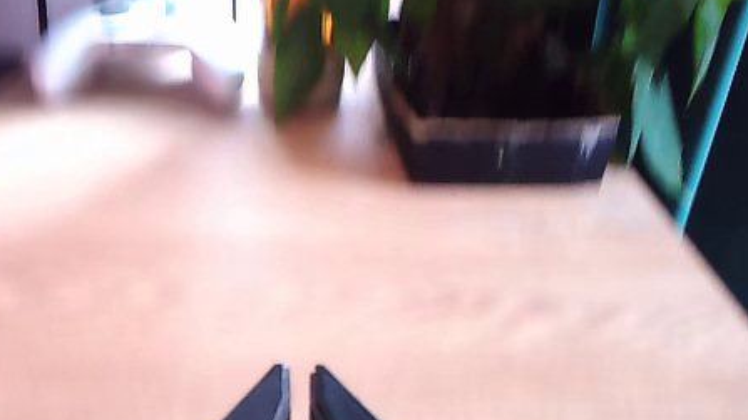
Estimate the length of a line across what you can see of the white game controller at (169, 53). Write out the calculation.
True span ≈ 14.9 cm
Edge pixels: (39, 48), (242, 56)
Span in pixels = √((242 − 39)² + (56 − 48)²) = 203 px
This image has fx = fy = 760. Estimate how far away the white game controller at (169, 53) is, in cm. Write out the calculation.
Depth = focal length × true span / span in pixels = 760 × 14.9 / 203 = 55.8 cm
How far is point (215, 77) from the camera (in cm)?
54.7
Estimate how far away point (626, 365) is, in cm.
32.6
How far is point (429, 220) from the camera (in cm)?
42.4
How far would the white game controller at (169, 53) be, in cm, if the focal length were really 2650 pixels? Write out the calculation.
Depth = focal length × true span / span in pixels = 2650 × 14.9 / 203 = 194.5 cm
